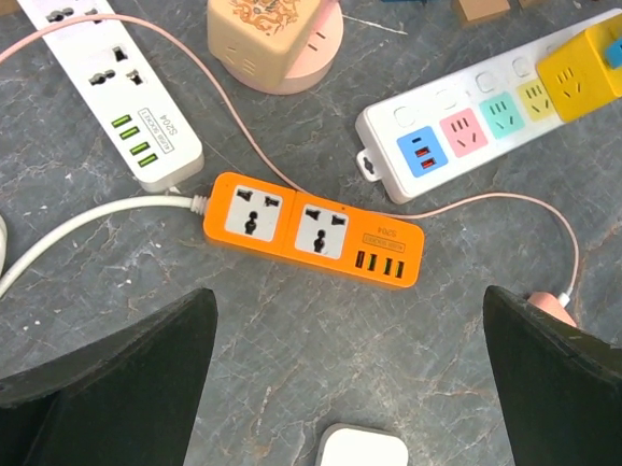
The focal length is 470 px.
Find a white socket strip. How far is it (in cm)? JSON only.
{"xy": [446, 126], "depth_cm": 37.5}
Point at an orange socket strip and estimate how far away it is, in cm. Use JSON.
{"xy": [265, 220], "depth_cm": 32.4}
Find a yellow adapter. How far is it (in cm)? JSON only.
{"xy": [585, 85], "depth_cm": 37.1}
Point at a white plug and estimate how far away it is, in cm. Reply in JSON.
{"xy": [364, 456], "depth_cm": 33.4}
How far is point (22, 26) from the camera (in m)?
0.327
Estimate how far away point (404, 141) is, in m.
0.362
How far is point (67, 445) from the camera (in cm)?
7.2
